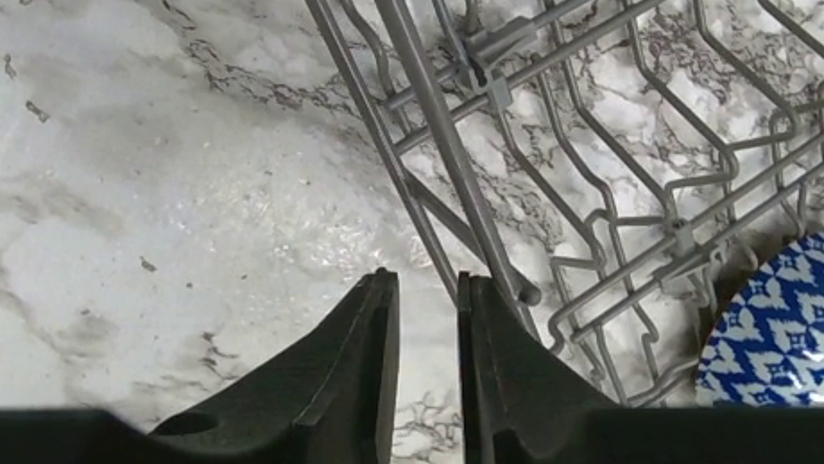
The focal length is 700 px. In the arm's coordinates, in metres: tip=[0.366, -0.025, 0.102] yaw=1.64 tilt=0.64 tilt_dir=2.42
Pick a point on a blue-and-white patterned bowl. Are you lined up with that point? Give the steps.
Blue-and-white patterned bowl: pixel (815, 332)
Going straight down, the gripper lands at: (311, 159)
Offset right in the picture: about 0.196 m
Offset up in the picture: about -0.098 m
Picture right, in the arm's axes = (cos(yaw), sin(yaw)) = (cos(1.64), sin(1.64)) = (-0.069, 0.998)
Picture up, in the arm's axes = (-sin(yaw), cos(yaw)) = (-0.998, -0.069)
Move = offset right * picture right + offset up * picture up = 0.196 * (-0.069, 0.998) + (-0.098) * (-0.998, -0.069) = (0.084, 0.202) m
Goal = tip + move = (0.366, -0.025) + (0.084, 0.202) = (0.450, 0.177) m
Length of the move = sqrt(0.084^2 + 0.202^2) = 0.219 m
Lined up (within 0.02 m)? 0.219 >= 0.02, so no
